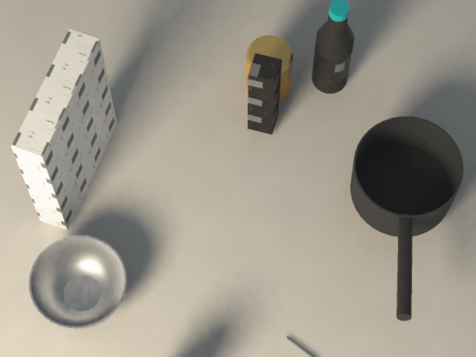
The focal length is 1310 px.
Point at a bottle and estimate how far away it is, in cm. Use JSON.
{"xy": [333, 50], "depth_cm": 203.8}
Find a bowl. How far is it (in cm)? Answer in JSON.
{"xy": [77, 282], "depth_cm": 204.0}
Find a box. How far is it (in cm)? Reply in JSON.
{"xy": [263, 93], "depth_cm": 201.1}
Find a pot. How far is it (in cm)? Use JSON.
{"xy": [405, 187], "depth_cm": 210.2}
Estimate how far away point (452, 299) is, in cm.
203.3
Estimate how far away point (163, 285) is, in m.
2.042
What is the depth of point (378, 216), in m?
2.020
